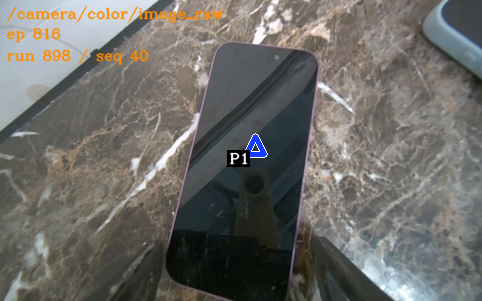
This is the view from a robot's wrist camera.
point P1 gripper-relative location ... Right: 0.012 metres / up: 0.040 metres / forward: 0.039 metres.
